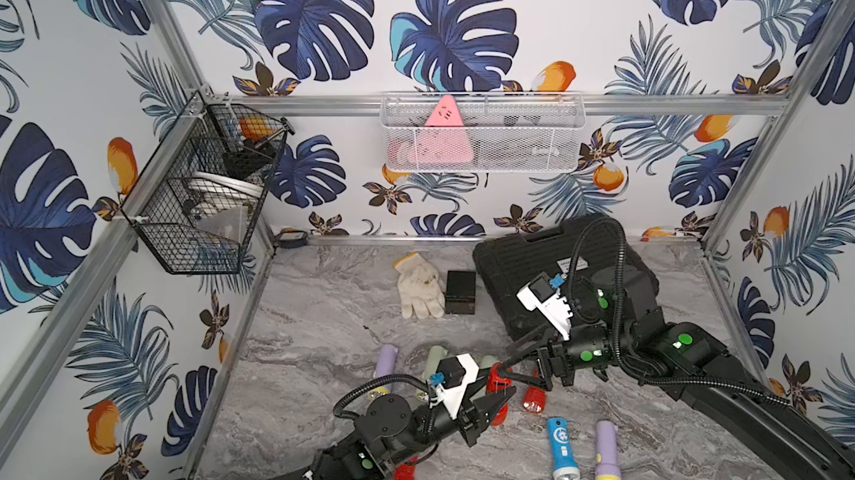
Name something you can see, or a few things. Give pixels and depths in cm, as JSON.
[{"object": "small black box", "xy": [460, 285], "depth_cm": 109.9}, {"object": "purple flashlight", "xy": [607, 475], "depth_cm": 83.4}, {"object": "pink triangle object", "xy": [435, 145], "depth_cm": 89.7}, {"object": "white work glove", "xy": [421, 290], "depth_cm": 112.4}, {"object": "blue flashlight", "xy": [564, 459], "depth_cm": 84.9}, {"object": "white wire shelf basket", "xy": [446, 132], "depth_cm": 93.9}]
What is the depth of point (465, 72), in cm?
91.8
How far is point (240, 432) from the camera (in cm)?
91.0
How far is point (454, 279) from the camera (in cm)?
111.0
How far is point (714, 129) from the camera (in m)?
1.02
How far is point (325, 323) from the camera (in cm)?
108.2
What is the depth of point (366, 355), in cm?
102.0
